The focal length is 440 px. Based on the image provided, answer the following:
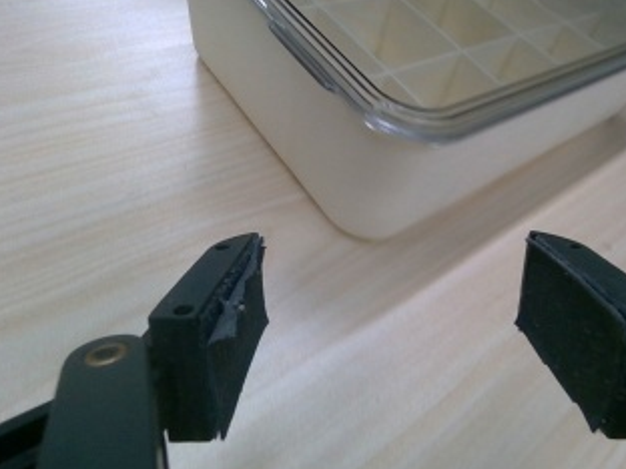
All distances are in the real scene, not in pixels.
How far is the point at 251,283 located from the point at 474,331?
0.14 meters

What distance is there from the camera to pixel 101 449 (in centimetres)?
5.1

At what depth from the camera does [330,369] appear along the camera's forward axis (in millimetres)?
181

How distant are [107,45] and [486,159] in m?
0.23

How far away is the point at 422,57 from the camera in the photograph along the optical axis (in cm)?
26.7

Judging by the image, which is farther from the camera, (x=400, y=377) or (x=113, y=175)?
(x=113, y=175)

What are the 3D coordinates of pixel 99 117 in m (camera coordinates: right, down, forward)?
(-0.111, -0.061, 0.237)

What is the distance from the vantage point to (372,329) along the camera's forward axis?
19.4cm

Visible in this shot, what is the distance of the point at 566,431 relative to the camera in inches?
7.07

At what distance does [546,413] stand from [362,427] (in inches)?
3.33

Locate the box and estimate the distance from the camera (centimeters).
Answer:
(368,175), 17.5 centimeters

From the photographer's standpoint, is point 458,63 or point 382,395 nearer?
point 382,395

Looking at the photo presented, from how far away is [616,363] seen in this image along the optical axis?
0.06 meters

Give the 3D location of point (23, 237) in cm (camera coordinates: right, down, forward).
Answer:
(-12.2, 0.1, 19.4)

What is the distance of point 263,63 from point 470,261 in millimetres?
142

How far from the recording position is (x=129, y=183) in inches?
8.54

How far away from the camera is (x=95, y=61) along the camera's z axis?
0.26m

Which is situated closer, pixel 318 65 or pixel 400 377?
pixel 318 65
